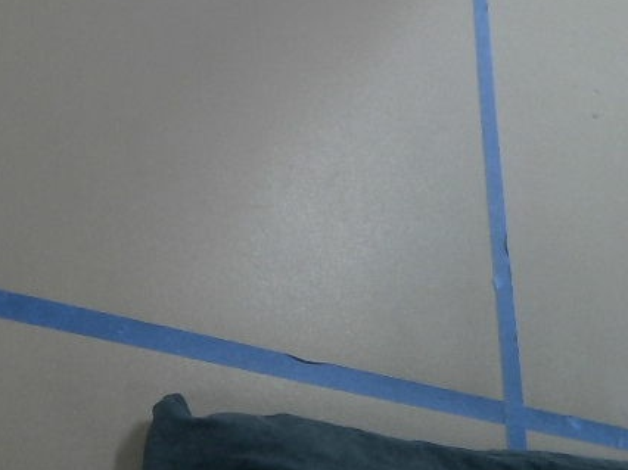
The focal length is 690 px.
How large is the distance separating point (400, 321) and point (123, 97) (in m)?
0.148

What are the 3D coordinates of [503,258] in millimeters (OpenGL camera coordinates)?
(88, -11, -331)

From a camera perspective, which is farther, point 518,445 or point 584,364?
point 584,364

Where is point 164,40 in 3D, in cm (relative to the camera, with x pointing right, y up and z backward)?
(-6.6, 8.6, -30.5)

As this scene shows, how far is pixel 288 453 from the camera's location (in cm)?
23.3

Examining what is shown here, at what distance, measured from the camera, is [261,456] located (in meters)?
0.228

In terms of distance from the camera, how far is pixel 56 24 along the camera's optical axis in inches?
11.22

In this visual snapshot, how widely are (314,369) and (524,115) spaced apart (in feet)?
0.663

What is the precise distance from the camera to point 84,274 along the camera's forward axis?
241 millimetres

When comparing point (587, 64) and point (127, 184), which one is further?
point (587, 64)

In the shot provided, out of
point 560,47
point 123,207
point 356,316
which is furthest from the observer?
point 560,47

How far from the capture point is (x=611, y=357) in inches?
13.05

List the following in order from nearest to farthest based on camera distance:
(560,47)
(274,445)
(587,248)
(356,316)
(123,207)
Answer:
(274,445)
(123,207)
(356,316)
(587,248)
(560,47)

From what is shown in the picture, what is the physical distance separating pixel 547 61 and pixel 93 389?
12.67 inches

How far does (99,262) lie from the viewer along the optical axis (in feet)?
0.805

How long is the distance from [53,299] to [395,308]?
139 mm

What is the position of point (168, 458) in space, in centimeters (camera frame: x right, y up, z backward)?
(-4.8, -7.4, -22.0)

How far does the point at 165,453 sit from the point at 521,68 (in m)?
0.296

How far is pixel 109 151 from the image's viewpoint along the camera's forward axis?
26.9 cm

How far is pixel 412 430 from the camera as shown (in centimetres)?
26.9

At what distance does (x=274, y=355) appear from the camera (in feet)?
0.847

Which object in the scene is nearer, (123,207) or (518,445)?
(123,207)

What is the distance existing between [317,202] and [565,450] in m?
0.149
